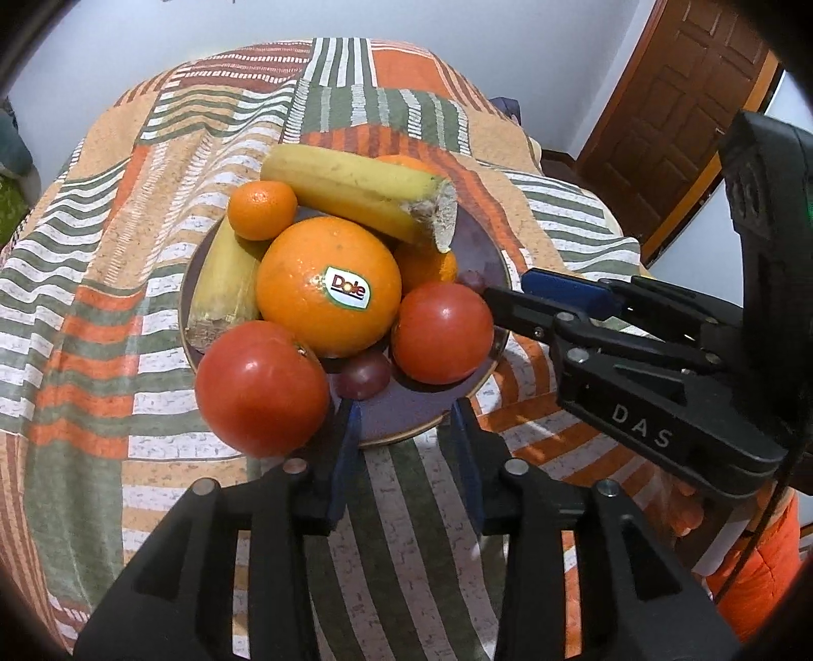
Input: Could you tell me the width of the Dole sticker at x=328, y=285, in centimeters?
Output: about 1.4 cm
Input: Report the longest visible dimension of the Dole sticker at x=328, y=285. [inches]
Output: about 0.8 in
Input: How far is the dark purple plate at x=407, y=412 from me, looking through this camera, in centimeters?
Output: about 13.6 cm
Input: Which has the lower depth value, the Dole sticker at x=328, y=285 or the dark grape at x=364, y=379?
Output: the Dole sticker
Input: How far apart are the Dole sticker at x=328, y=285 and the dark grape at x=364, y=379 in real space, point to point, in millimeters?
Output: about 46 mm
